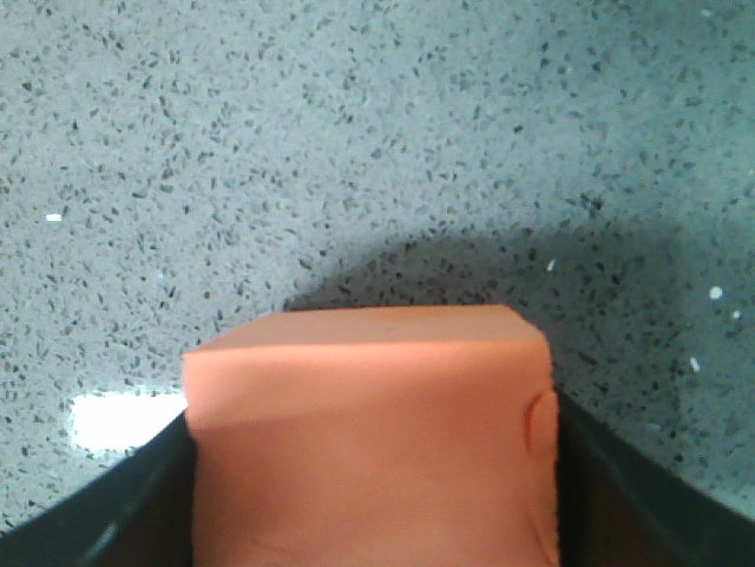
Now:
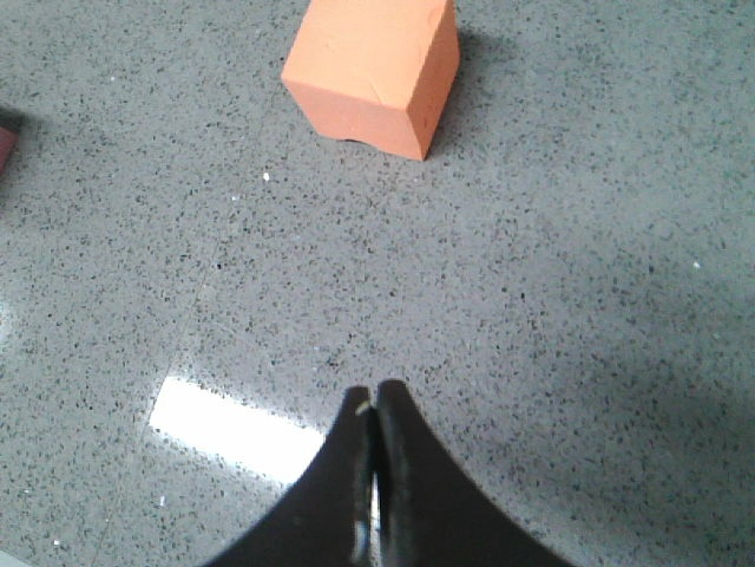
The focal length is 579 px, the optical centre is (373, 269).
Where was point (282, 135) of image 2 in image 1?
out of view
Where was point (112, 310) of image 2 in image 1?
out of view
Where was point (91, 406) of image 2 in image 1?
out of view
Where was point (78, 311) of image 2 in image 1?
out of view
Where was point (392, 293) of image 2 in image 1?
out of view
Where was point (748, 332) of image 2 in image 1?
out of view
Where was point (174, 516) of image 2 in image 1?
out of view
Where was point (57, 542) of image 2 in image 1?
out of view
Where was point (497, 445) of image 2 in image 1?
out of view
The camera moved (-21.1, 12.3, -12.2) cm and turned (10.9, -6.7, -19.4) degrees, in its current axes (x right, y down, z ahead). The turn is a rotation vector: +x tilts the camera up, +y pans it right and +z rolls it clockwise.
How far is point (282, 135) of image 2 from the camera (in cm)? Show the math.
Match in image 1: out of view, so can't triangulate
Estimated depth ~ 32.5 cm
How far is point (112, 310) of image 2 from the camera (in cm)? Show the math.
Match in image 1: out of view, so can't triangulate
Estimated depth ~ 32.3 cm
